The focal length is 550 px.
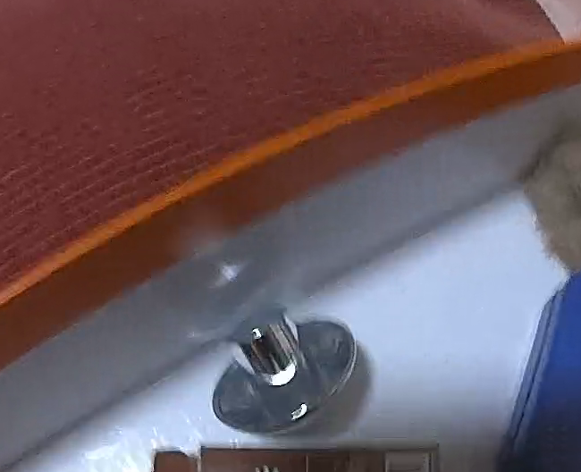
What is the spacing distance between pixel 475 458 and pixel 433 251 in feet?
0.236

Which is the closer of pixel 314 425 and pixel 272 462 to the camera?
pixel 272 462

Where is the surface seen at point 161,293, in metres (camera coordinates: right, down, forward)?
(-0.033, 0.014, 0.138)

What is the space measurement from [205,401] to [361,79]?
0.115 m

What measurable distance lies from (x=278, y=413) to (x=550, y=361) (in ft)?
0.277

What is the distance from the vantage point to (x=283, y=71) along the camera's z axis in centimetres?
17.6

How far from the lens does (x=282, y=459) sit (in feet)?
0.461

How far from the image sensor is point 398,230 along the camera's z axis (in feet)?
0.588

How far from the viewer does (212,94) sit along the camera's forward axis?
171 mm

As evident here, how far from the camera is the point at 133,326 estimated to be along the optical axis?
0.143 m

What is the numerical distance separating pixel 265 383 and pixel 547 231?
0.116m

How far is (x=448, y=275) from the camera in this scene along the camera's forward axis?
0.185 meters

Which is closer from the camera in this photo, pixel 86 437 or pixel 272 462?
pixel 272 462

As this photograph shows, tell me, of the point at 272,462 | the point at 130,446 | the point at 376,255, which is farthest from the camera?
the point at 376,255

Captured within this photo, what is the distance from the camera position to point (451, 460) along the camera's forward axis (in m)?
0.155

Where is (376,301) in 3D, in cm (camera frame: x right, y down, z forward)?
(2.9, 2.1, 18.1)

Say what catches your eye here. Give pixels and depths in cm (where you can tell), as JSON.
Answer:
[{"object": "post", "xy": [284, 367], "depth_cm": 15.8}, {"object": "rust-red cushion", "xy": [120, 111]}]

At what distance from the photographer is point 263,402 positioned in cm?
15.5
